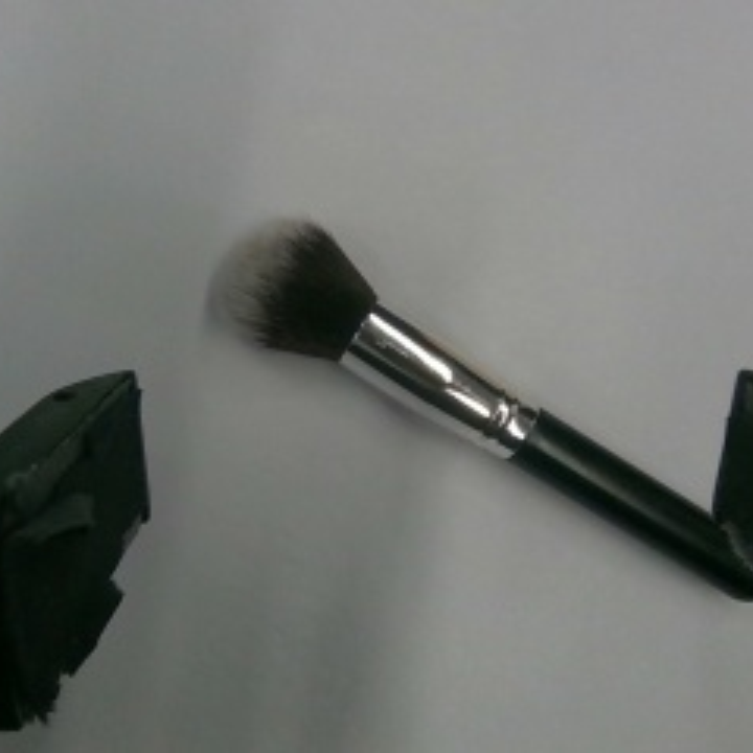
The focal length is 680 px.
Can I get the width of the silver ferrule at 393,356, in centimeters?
1.6 centimeters
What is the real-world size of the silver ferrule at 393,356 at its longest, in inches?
1.9 inches
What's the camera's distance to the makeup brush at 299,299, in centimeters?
16.6 centimeters
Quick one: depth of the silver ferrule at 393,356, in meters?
0.171 meters
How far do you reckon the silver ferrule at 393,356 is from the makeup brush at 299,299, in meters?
0.027 meters
